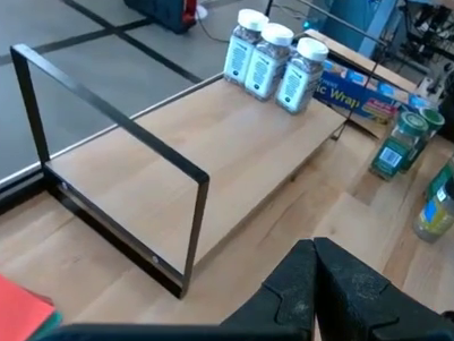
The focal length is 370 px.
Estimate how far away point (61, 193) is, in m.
0.41
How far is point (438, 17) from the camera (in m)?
3.03
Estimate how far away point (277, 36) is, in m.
0.51
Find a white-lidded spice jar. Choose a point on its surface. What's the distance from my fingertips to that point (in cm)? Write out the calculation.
Where the fingertips would meet: at (309, 255), depth ≈ 11.0 cm
White-lidded spice jar: at (246, 36), depth ≈ 53.0 cm
Forward = object depth − fingertip depth = 53.0 − 11.0 = 42.0 cm
Right of the fingertips ≈ -5.2 cm
Down from the fingertips ≈ -24.3 cm
Distance = √(forward² + right² + down²) = √(42.0² + (-5.2)² + (-24.3)²) = 48.8 cm
